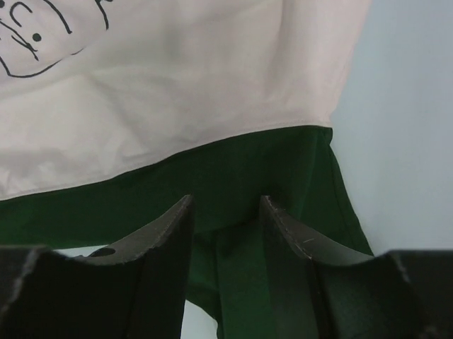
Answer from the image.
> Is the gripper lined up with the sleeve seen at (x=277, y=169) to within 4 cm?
No
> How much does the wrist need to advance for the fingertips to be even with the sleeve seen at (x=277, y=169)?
56 mm
